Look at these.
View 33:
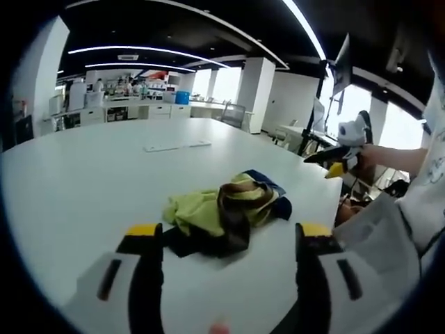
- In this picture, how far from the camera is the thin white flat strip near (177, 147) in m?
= 0.56
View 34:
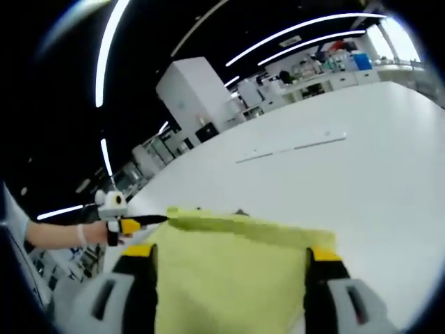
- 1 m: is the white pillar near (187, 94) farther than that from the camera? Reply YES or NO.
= YES
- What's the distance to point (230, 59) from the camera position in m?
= 3.85
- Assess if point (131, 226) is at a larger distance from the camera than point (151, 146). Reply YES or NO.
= NO
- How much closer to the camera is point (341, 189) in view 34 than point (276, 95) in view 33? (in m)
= 4.59
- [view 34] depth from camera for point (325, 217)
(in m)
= 0.13
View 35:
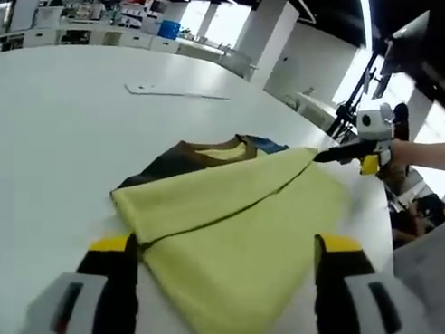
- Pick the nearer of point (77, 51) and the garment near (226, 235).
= garment near (226, 235)
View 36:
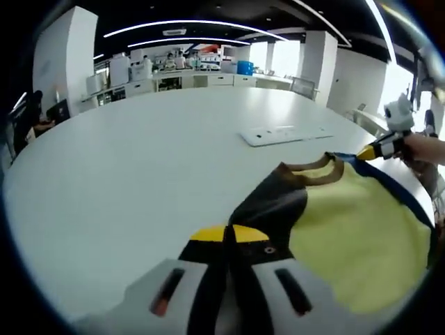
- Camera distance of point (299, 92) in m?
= 2.33
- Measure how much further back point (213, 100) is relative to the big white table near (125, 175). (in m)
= 0.31
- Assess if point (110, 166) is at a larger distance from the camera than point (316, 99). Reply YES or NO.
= NO
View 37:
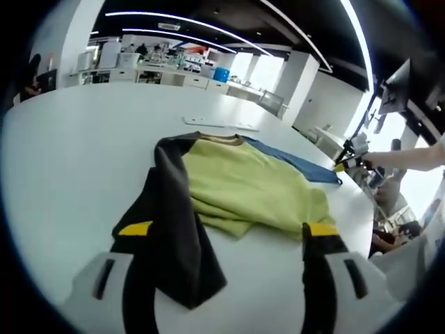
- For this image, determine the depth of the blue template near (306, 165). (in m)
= 0.44
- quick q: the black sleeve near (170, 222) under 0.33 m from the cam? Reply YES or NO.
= YES
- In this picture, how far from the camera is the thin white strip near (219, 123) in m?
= 0.47
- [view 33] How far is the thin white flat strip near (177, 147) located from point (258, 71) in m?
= 4.43
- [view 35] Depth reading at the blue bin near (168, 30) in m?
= 1.98
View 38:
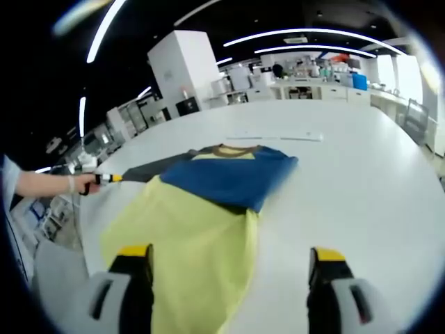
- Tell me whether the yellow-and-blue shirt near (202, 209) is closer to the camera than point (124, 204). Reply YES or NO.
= YES
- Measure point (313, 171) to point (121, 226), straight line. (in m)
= 0.42
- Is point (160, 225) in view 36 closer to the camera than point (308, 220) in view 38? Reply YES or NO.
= YES
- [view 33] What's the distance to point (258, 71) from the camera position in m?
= 3.81
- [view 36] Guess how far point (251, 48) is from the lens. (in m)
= 5.07
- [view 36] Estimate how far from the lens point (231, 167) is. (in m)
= 0.20
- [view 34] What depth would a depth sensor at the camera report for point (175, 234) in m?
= 0.26
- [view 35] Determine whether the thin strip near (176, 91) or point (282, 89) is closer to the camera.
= thin strip near (176, 91)
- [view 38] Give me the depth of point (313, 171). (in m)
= 0.24
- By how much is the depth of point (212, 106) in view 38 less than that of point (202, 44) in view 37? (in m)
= 2.14
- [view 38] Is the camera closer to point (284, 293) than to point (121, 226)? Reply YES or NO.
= YES
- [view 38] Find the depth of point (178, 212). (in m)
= 0.24
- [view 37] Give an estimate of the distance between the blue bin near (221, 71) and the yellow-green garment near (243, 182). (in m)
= 2.60
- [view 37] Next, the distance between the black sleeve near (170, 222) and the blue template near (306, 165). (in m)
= 0.44
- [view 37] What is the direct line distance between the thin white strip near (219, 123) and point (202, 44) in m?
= 6.84
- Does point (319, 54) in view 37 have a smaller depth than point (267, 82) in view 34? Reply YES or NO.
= NO
